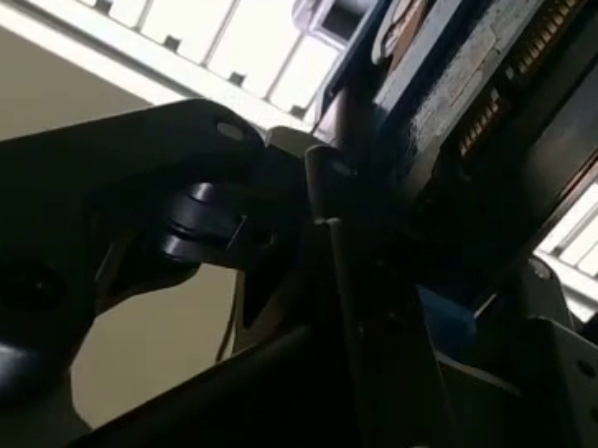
Question: Figure out whether the spot at 544,188 or the spot at 65,422 is nearer the camera. Answer in a sentence.
Answer: Between the spot at 65,422 and the spot at 544,188, the lens is nearest to the spot at 65,422.

Question: Figure out whether the spot at 462,350 or the spot at 43,210 is nearer the camera. Answer in a sentence.
Answer: Between the spot at 43,210 and the spot at 462,350, the lens is nearest to the spot at 43,210.

Question: Figure out whether the spot at 223,256 or the spot at 582,407 is nearer the camera. Answer in a sentence.
Answer: Between the spot at 582,407 and the spot at 223,256, the lens is nearest to the spot at 582,407.

